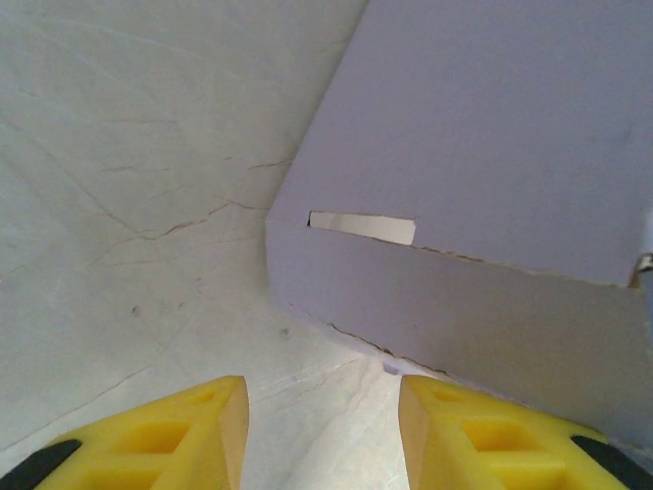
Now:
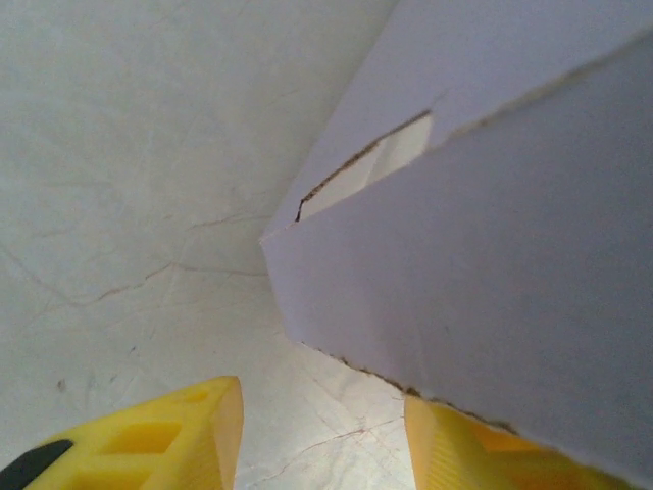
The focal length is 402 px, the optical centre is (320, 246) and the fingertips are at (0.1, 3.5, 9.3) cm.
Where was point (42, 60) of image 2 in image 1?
out of view
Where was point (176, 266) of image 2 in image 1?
[235, 205]
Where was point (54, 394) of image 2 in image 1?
[129, 318]
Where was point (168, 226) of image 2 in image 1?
[229, 166]
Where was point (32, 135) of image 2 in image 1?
[98, 67]
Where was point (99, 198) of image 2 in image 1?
[164, 136]
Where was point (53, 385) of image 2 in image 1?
[128, 310]
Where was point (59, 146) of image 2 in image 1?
[125, 80]
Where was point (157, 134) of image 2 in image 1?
[218, 74]
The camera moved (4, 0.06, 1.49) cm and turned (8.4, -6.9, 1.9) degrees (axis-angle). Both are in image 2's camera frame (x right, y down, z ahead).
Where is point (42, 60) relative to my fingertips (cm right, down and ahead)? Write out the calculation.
In image 1: out of view, so can't triangulate
Estimated depth ~ 14.2 cm
Right of the camera ~ -10.0 cm
Down from the camera ~ -6.6 cm
From the fingertips = (right, down, depth) - fingertips = (-10.0, -6.6, 14.2) - (0.1, 3.5, 9.3) = (-10.1, -10.1, 4.9) cm
Would closing now pinch that exact spot? no
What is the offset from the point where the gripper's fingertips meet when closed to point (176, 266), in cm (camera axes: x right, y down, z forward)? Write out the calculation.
In image 1: (235, 205)
Lens distortion: small
Corrected for the turn = (235, 205) rotated by (-8.4, 6.9, -1.9) degrees = (285, 266)
Disparity in x = 285 - 176 = 109 px
Pixels from centre = 285 - 320 = -35 px
Depth = (focal length * move right - pixels from centre * move ahead) / disparity = (402 * 4 - (-35) * 1.49) / 109 = (1608 - (-52.15)) / 109 = 1660.15 / 109 = 15.2 cm
Right of the camera = (x - centre x) * depth / focal length = (176 - 320) * 15.2 / 402 = -5.4 cm
Down from the camera = (y - centre y) * depth / focal length = (266 - 246) * 15.2 / 402 = 0.8 cm
From the fingertips = (right, down, depth) - fingertips = (-5.4, 0.8, 15.2) - (0.1, 3.5, 9.3) = (-5.5, -2.7, 5.9) cm
Would closing now pinch that exact spot? no
